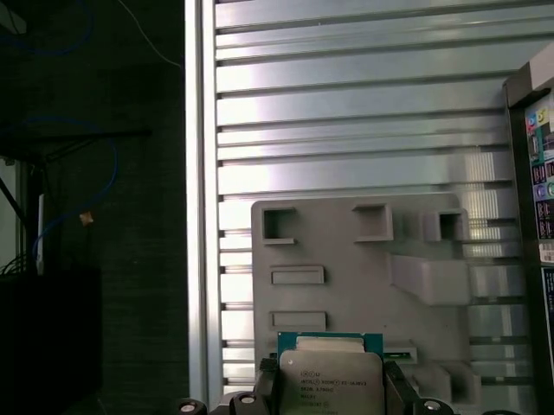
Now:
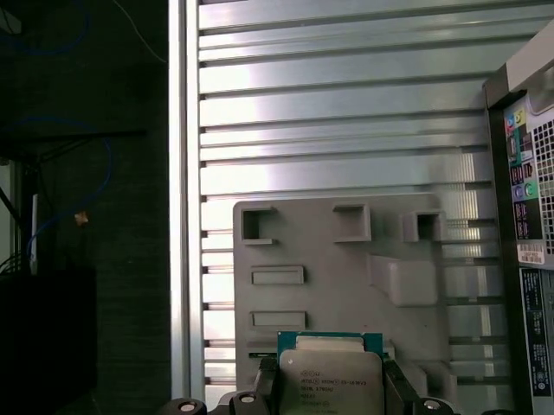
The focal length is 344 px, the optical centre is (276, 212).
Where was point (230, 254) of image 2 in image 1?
[249, 254]
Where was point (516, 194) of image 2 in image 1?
[538, 194]
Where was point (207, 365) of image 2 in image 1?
[225, 365]
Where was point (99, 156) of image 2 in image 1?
[104, 156]
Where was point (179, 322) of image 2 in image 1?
[197, 322]
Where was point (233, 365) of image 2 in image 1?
[252, 365]
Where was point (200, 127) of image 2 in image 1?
[217, 126]
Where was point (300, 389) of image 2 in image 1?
moved
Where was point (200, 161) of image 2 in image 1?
[217, 160]
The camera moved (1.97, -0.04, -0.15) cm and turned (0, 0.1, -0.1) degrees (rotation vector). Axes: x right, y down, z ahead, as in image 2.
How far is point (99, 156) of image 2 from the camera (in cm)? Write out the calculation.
Match in image 1: (104, 156)
Lens distortion: small
With the camera's turn undone = (104, 156) rotated by (0, -0.1, 0.1) degrees = (103, 156)
Disparity in x = 103 - 99 = 4 px, too small to triangulate
Estimated depth ≈ 135.9 cm
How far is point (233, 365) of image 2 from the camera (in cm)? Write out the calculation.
Match in image 1: (252, 365)
Lens distortion: small
With the camera's turn undone = (252, 365) rotated by (0, -0.1, 0.1) degrees = (251, 365)
Disparity in x = 251 - 233 = 18 px
Pixels from centre = 251 - 276 = -25 px
Depth = (focal length × move right - pixels from centre × move ahead) / disparity = (344 × 1.97 - (-25) × (-0.15)) / 18 = (677.68 - 3.75) / 18 = 673.93 / 18 = 37.4 cm
